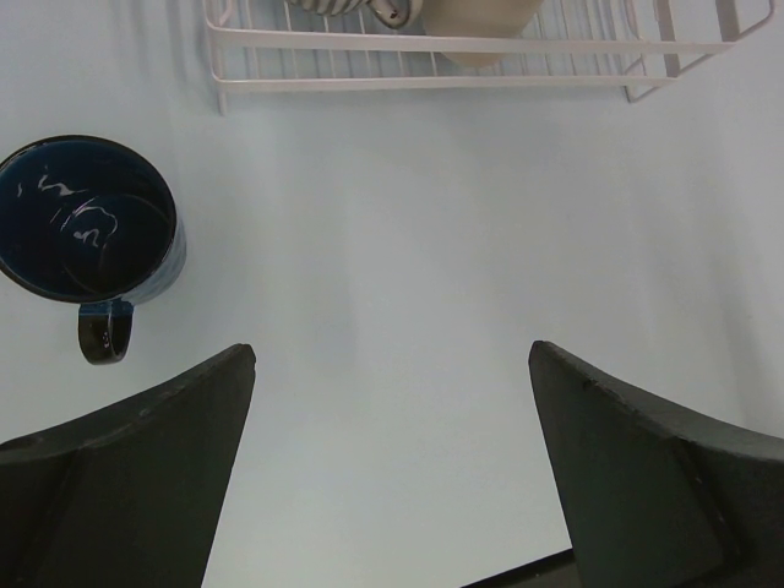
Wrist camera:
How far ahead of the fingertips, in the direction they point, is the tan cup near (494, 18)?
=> 0.264 m
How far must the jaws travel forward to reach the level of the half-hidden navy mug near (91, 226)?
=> 0.157 m
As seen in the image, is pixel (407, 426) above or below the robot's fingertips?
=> below
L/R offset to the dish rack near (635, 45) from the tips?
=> 0.181 m to the right
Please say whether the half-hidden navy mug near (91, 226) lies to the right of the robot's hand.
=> no
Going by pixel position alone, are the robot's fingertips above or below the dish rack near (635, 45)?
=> below
